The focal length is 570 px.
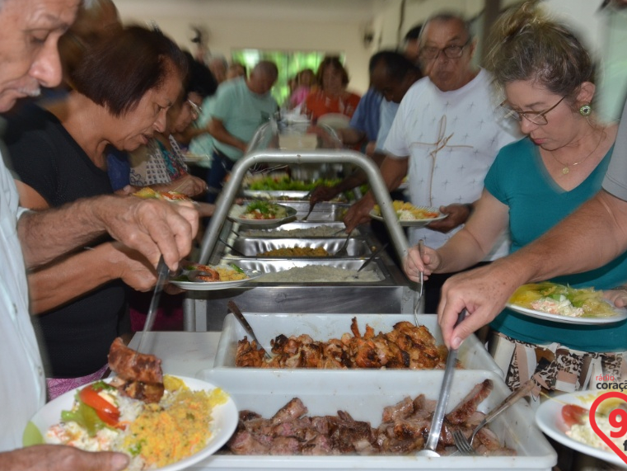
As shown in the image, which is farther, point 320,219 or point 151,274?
point 320,219

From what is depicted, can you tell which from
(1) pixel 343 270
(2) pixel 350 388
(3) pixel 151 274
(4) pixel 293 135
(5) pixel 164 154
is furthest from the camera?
(4) pixel 293 135

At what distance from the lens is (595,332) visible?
71.4 inches

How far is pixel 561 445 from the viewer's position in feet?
6.37

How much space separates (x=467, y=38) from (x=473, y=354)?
1818mm

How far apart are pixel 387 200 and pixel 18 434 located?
1235 millimetres

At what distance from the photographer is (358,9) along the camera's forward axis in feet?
40.8

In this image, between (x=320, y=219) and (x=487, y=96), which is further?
(x=320, y=219)

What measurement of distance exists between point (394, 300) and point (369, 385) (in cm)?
83

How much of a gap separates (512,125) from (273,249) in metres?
1.42

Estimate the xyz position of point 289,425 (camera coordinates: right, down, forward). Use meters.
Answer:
(-0.06, 0.44, 1.31)

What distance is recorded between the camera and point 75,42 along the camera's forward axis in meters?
2.03

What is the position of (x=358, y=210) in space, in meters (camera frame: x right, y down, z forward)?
(0.25, -0.13, 3.09)

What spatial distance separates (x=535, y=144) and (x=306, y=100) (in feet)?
18.3

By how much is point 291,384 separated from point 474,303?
1.60ft

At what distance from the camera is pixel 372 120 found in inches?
221

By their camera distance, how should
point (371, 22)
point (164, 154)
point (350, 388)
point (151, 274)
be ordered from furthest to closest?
point (371, 22) → point (164, 154) → point (151, 274) → point (350, 388)

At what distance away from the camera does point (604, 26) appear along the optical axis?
11.8ft

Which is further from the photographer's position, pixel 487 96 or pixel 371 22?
pixel 371 22

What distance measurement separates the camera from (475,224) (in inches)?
85.2

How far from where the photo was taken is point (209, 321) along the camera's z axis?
2234mm

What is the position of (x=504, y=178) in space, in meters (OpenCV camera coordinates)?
(0.69, -0.20, 2.04)

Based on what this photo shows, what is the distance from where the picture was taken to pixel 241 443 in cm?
120
